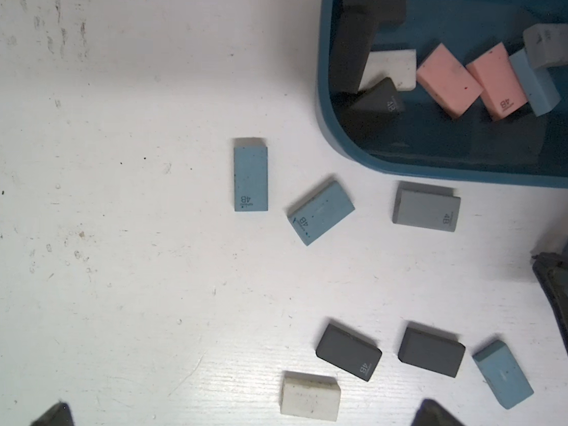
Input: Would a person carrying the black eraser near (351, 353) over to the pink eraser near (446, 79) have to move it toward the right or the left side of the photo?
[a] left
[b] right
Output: b
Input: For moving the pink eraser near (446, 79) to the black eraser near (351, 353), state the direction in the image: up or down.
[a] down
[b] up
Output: a
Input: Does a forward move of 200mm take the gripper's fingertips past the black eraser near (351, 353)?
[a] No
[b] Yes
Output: b
